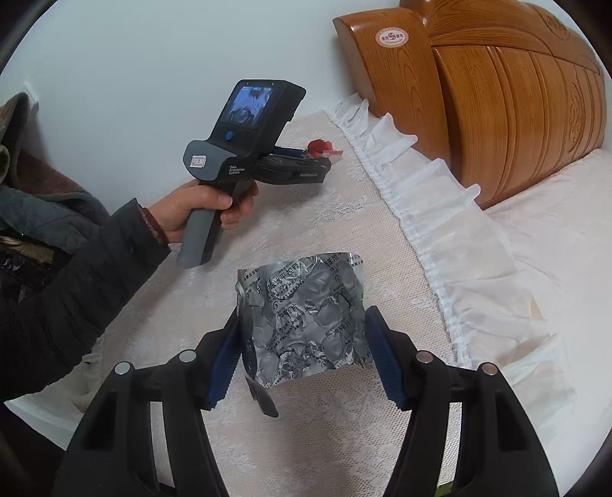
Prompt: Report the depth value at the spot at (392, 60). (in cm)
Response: About 26.1 centimeters.

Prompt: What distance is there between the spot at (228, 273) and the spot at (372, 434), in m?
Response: About 0.240 meters.

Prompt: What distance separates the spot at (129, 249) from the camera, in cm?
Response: About 20.5 centimeters.

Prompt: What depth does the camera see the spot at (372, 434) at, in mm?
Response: About 141 millimeters.

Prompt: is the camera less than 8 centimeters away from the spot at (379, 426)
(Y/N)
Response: N.

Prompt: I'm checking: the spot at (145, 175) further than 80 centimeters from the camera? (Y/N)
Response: N.

